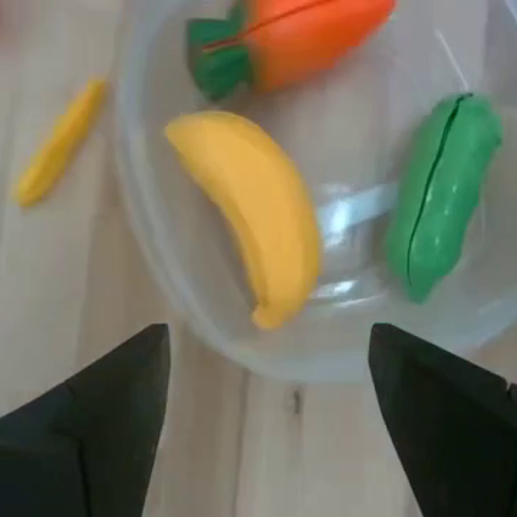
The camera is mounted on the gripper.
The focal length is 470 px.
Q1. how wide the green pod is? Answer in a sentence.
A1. The width across the green pod works out to 3.0 centimetres.

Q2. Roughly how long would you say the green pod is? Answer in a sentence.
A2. Judging from the image, the green pod is about 8.5 centimetres long.

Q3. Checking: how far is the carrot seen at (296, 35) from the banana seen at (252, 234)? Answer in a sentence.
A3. The distance from the carrot to the banana is 7.8 centimetres.

